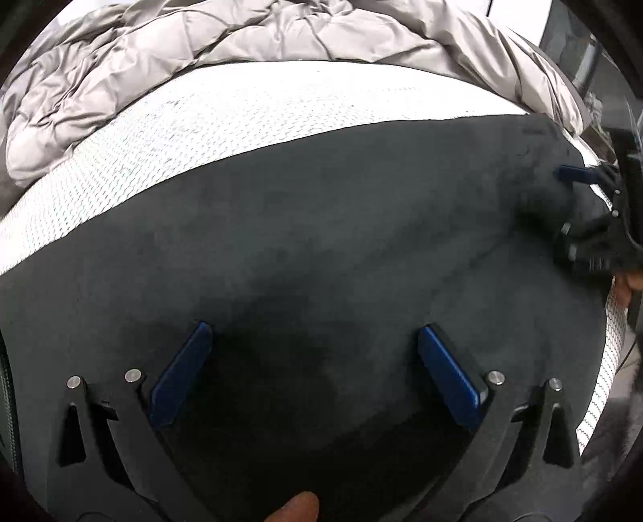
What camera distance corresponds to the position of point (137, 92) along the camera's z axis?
26.3 cm

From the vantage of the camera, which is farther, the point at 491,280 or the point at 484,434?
the point at 491,280

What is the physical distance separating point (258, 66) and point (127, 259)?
36.3 cm

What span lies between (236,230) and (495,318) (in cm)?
16.1

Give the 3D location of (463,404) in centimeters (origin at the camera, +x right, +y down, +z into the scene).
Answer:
(5.0, 5.1, 6.1)

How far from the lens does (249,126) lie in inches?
8.05

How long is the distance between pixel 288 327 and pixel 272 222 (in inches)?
2.39

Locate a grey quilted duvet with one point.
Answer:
(225, 36)

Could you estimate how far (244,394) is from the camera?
3.80 inches

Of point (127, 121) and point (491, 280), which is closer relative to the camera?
point (491, 280)

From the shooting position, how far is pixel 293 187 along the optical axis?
0.501 feet

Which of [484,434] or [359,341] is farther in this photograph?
[359,341]

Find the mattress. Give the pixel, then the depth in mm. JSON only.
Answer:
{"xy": [249, 117], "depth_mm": 215}

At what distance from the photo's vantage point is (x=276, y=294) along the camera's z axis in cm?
12.1

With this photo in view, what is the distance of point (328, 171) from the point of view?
159 mm

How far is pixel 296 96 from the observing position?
0.796 ft

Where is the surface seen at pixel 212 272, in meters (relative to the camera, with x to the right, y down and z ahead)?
(-0.056, 0.010, 0.125)

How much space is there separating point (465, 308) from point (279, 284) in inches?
4.06

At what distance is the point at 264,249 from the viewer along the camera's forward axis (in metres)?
0.133
